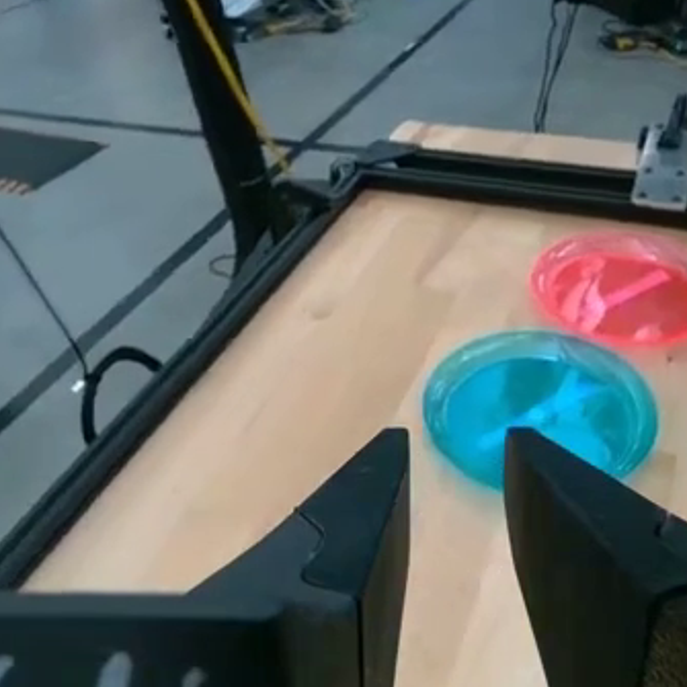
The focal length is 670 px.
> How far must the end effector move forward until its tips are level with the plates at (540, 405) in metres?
Still 0.338 m.
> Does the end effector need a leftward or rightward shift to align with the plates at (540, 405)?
Easy: right.
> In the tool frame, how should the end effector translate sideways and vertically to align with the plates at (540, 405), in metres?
Shift 0.093 m to the right and 0.141 m down.
